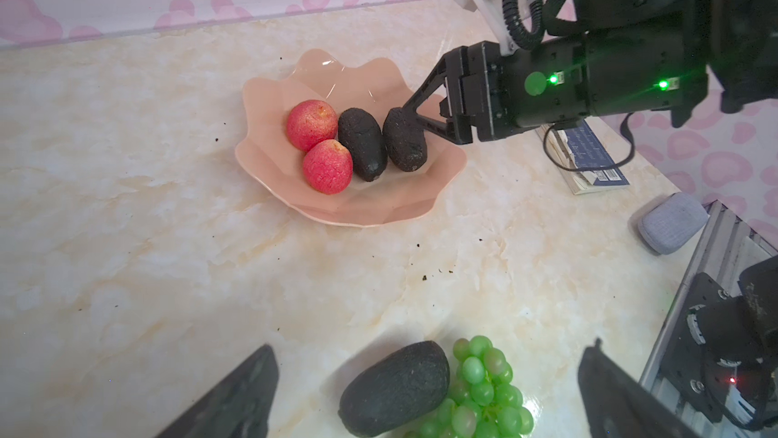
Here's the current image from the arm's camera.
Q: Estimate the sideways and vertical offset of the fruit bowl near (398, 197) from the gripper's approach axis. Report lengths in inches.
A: left 1.2, down 3.3
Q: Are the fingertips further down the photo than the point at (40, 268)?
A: yes
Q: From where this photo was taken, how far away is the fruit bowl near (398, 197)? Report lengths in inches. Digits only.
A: 14.3
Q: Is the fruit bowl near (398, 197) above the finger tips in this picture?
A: yes
